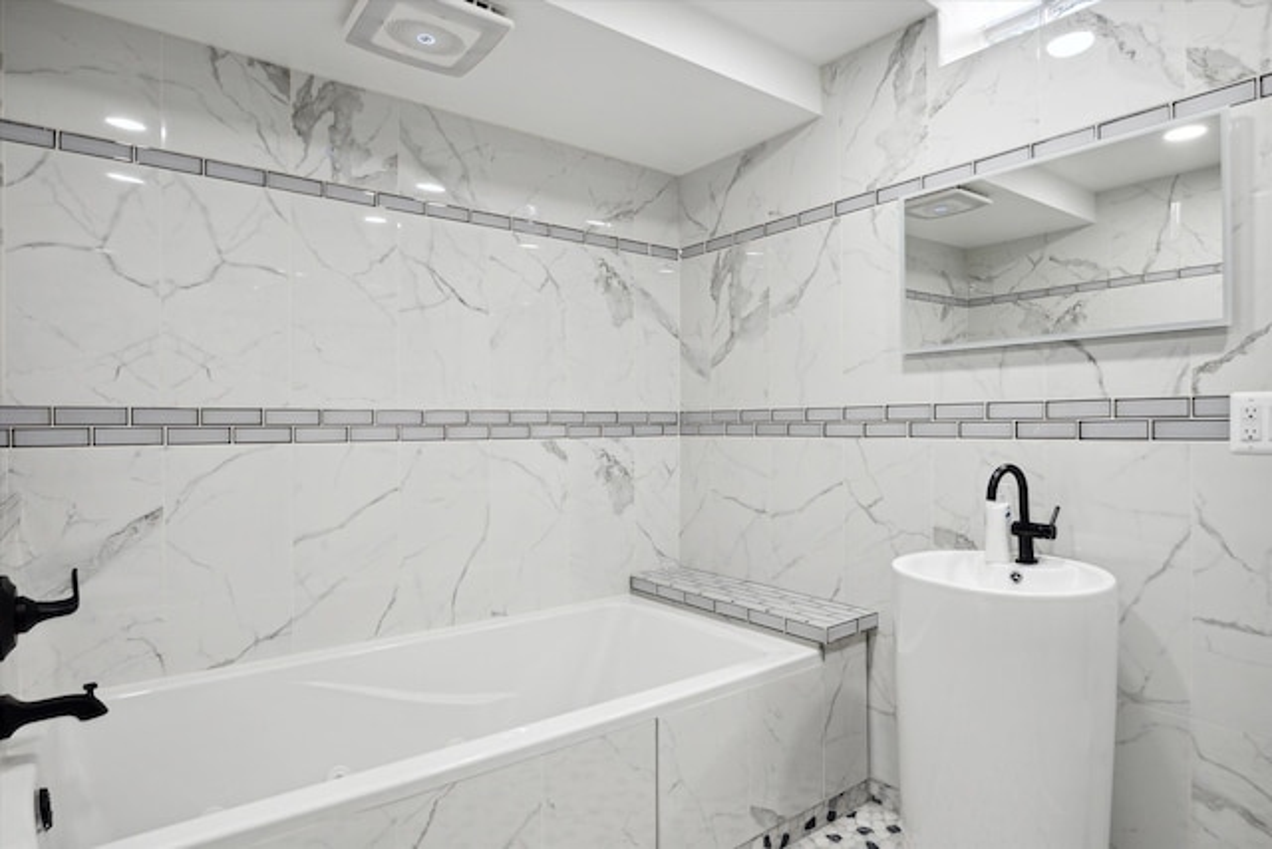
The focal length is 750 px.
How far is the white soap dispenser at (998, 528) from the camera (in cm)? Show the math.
Opposite edges: (996, 501), (999, 563)
Real size ≈ 15.4 cm
Size in the image = √((999 − 996)² + (563 − 501)²) = 62 px
Distance from the camera = focal length × real size / size in the image = 750 × 15.4 / 62 = 186.3 cm
